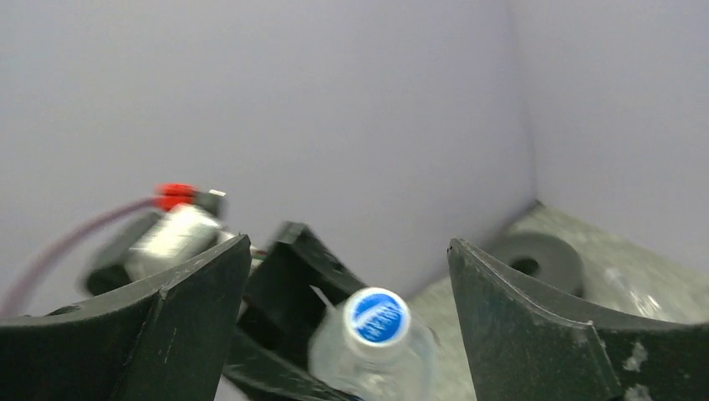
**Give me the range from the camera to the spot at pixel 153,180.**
Approximately 549mm.

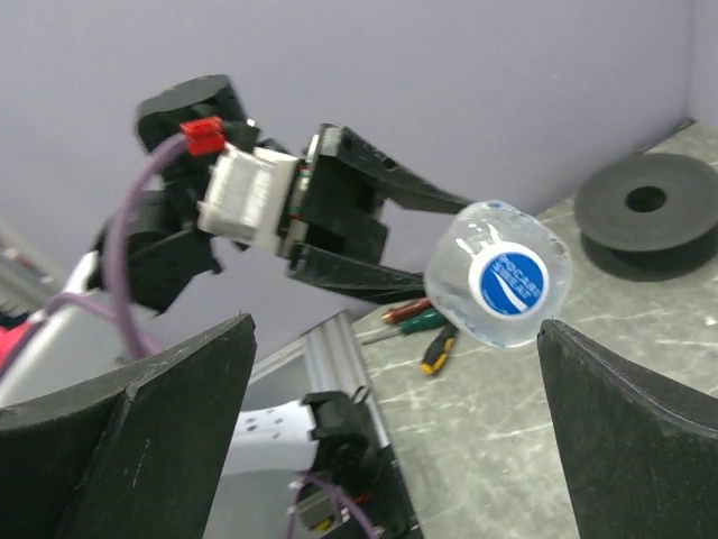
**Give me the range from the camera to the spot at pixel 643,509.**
Approximately 76mm.

